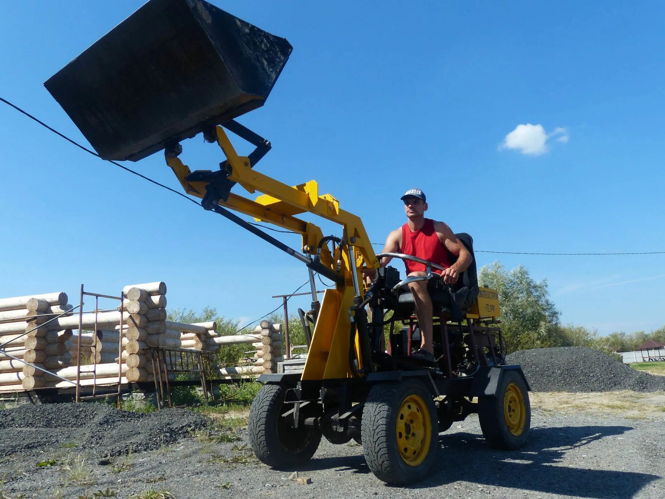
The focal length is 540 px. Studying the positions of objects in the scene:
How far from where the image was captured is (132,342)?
11.6 metres

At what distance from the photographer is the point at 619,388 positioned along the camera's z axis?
1454cm

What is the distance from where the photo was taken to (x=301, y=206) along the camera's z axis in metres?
5.17

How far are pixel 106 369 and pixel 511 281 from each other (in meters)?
29.4

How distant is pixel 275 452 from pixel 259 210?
2.37 meters

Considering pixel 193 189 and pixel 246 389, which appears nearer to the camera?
pixel 193 189

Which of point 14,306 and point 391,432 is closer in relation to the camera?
point 391,432

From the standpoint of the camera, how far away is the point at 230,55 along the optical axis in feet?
13.0

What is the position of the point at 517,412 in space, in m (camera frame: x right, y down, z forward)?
(2.30, 2.03, 6.70)

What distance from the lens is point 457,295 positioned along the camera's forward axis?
20.0 ft

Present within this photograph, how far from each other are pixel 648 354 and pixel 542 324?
26.1 meters

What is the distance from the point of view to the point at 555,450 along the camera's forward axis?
612cm

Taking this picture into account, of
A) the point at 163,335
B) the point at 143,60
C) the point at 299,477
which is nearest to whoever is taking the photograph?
the point at 143,60

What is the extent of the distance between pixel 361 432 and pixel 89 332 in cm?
1526

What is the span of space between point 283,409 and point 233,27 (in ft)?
11.9

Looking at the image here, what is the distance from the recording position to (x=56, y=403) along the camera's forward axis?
10.1 m

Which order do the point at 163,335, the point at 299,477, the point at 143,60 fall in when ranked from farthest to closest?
the point at 163,335 → the point at 299,477 → the point at 143,60

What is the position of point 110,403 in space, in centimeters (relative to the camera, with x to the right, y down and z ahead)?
(-458, 318, 1117)

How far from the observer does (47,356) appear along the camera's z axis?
12.8 m

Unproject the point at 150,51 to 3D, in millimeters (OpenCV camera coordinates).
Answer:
(-1365, -1479, 4055)

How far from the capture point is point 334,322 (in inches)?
216

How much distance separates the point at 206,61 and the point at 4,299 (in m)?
12.0

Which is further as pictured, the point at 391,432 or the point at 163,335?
the point at 163,335
